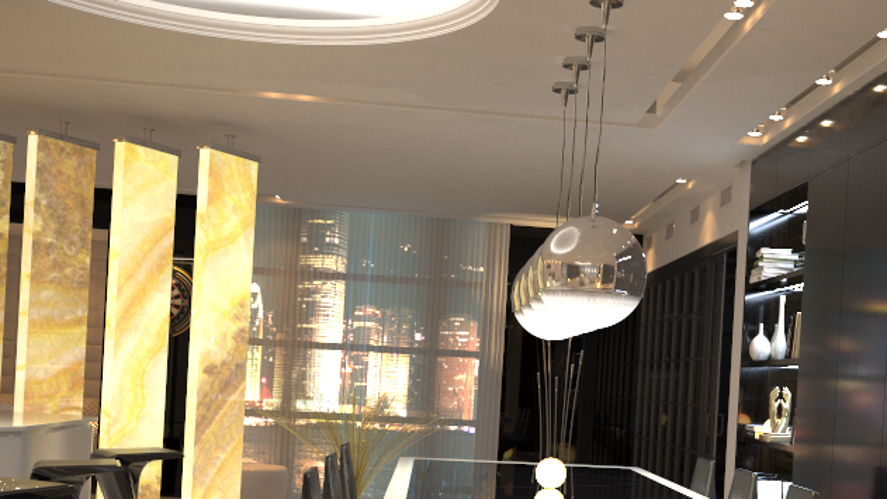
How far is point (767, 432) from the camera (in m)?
7.43
